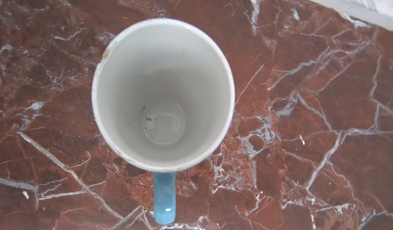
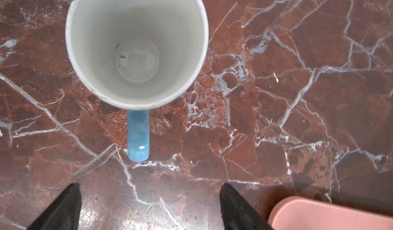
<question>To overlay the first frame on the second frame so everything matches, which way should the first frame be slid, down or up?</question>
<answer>up</answer>
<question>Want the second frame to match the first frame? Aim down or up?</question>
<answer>up</answer>
